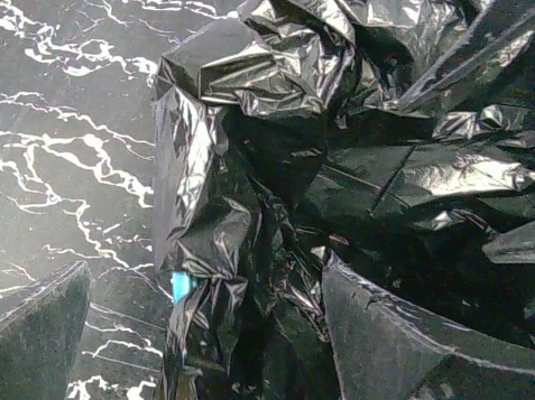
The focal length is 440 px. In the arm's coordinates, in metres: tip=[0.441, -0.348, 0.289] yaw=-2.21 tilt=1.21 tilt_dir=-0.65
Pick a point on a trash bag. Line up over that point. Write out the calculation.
Trash bag: at (360, 160)
Spot straight below the gripper: (203, 274)
Gap right in the image ≈ 0.093 m
Gap up in the image ≈ 0.088 m
Image right, in the arm's axes = (cos(yaw), sin(yaw)) = (cos(-2.21), sin(-2.21)) = (-0.597, -0.803)
Image up, in the arm's axes = (-sin(yaw), cos(yaw)) = (0.803, -0.597)
Move = gap right · image right + gap up · image up = 0.093 · (-0.597, -0.803) + 0.088 · (0.803, -0.597) = (0.015, -0.127) m
Target = tip + move = (0.441, -0.348) + (0.015, -0.127) = (0.456, -0.475) m
Length of the move = √(0.015² + (-0.127)²) = 0.128 m
Lined up before the move (within 0.02 m)? 0.128 ≥ 0.02, so no
